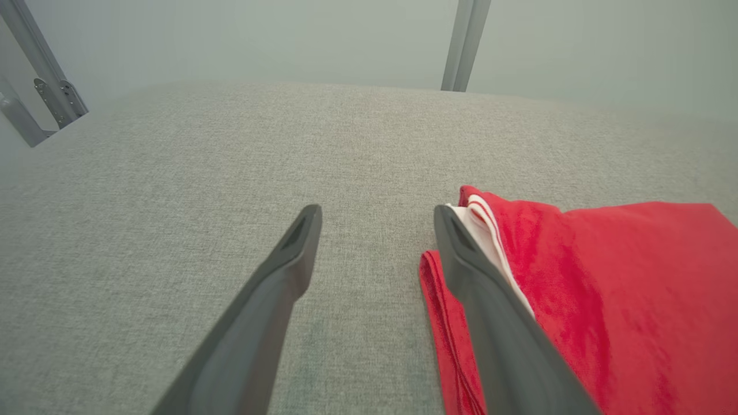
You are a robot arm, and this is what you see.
- far object the spot at pixel (524, 14) vs the spot at pixel (376, 296): spot at pixel (524, 14)
- camera-to-spot at pixel (146, 359) distance (millimeters): 131
- the spot at pixel (88, 37) camera distance (millimeters): 621
- depth to the spot at pixel (313, 343) (millimeters): 141
- camera-to-spot at pixel (676, 144) distance (millimeters): 312
- the spot at pixel (146, 359) → the spot at pixel (376, 296) length (millimeters): 119
